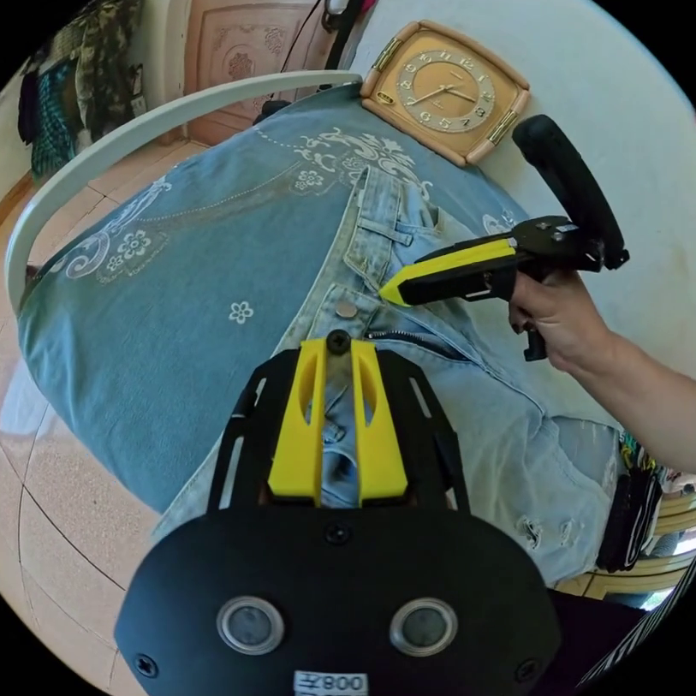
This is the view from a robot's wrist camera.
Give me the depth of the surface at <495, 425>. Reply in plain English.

28.2 centimetres from the camera.

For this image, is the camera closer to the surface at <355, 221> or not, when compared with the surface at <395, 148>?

Yes

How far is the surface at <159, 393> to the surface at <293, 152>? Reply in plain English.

Straight line: 45.2 centimetres.

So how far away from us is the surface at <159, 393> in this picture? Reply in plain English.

Approximately 18.7 centimetres.

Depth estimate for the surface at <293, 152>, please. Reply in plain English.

35.6 centimetres.

